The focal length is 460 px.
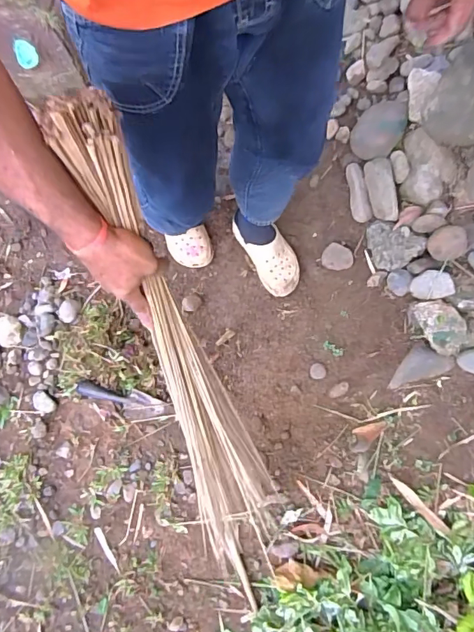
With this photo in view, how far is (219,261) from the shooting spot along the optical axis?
3.786 feet

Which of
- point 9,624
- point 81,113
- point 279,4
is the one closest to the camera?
point 81,113

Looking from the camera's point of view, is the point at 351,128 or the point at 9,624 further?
the point at 351,128

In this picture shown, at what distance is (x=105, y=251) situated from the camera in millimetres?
472

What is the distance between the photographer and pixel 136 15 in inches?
17.57

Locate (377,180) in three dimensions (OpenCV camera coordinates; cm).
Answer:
(33.1, -32.0, 109.3)

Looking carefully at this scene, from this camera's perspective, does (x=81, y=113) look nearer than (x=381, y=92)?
Yes

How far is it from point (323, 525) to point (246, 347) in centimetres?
42.3

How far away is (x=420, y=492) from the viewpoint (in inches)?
38.92

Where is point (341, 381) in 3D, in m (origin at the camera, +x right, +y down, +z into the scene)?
(0.240, 0.150, 1.061)

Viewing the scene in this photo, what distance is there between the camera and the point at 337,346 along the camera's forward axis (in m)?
1.077

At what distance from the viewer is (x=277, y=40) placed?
0.553m

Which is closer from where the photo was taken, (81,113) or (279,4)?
(81,113)

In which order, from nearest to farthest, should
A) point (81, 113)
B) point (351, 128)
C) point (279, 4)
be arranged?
point (81, 113), point (279, 4), point (351, 128)

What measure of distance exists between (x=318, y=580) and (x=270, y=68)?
937 millimetres

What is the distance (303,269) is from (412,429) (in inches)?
17.54

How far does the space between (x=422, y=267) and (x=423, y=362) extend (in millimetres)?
211

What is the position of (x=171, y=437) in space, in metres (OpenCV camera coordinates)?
(-0.152, 0.282, 1.050)

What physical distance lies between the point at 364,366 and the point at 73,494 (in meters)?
0.729

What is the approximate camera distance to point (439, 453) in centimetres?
101.7

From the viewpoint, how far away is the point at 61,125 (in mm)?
415

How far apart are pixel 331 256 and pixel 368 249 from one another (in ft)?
0.286

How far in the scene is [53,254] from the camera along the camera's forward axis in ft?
3.840
